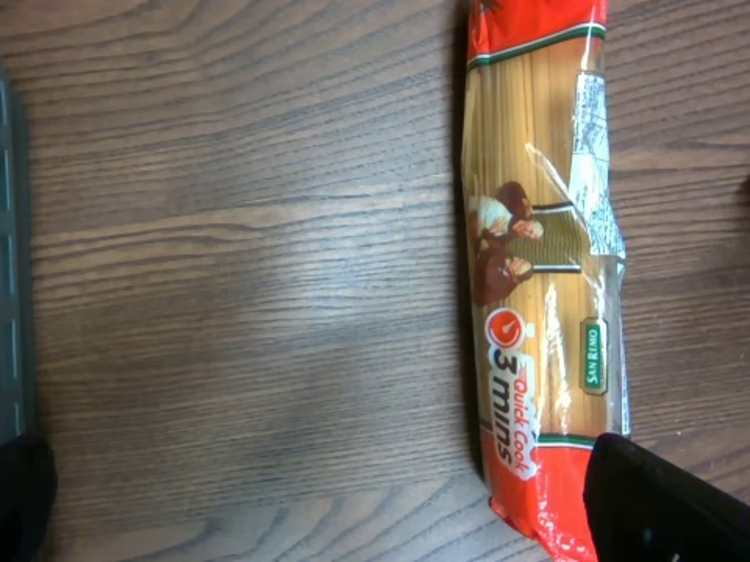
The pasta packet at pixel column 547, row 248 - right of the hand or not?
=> yep
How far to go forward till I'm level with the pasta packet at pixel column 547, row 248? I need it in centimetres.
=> 14 centimetres
